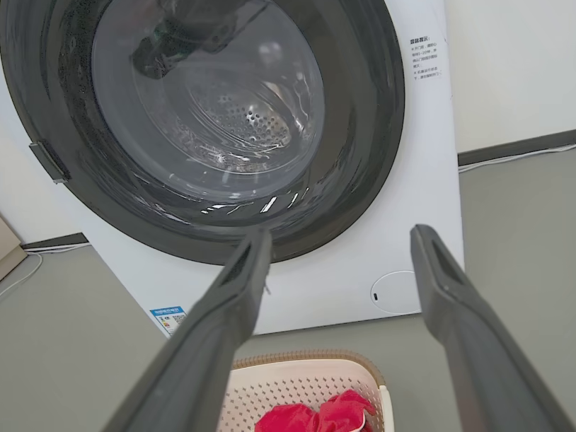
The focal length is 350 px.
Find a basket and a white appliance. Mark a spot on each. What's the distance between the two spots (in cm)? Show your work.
Basket: pixel (289, 377), depth: about 52.4 cm
White appliance: pixel (223, 102), depth: about 49.7 cm
Gap across the image: about 41.9 cm
Depth gap = 52.4 - 49.7 = 2.7 cm
Distance = sqrt(gap across the image^2 + depth gap^2) = sqrt(41.9^2 + 2.7^2) = 42.0 cm
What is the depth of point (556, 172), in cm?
99.9
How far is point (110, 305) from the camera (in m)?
1.000
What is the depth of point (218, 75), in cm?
47.6
